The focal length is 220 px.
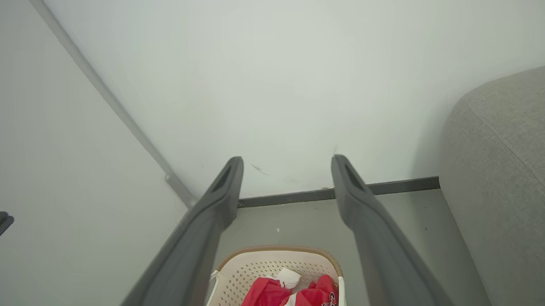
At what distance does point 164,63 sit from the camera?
604 millimetres

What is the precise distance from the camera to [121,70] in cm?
65.3

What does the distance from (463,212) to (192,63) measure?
67.7 cm

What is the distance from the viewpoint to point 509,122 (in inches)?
11.41

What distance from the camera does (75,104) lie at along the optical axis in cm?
62.9

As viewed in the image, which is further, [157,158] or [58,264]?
[157,158]

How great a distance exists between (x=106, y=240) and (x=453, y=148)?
2.910 feet

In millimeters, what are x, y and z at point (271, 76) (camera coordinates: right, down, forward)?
(-1, -190, 552)

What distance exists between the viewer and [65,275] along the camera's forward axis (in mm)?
536

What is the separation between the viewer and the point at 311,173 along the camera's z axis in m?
0.721

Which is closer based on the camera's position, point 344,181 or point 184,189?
point 344,181

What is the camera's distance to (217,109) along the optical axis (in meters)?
0.654

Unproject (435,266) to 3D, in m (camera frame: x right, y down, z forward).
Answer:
(0.368, 0.256, 0.485)

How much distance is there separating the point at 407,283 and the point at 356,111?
0.544m

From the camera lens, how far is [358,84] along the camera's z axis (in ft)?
1.676

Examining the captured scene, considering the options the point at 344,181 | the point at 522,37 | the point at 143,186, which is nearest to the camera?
the point at 344,181

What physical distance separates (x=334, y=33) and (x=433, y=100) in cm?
26.9

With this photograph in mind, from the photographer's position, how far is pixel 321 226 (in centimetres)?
70.2

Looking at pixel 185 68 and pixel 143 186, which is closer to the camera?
pixel 185 68

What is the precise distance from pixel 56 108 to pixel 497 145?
0.946m

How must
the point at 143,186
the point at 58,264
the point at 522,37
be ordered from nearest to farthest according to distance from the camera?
the point at 522,37, the point at 58,264, the point at 143,186

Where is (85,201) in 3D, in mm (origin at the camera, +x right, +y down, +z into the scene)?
(-517, 134, 608)

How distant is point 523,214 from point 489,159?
93 mm
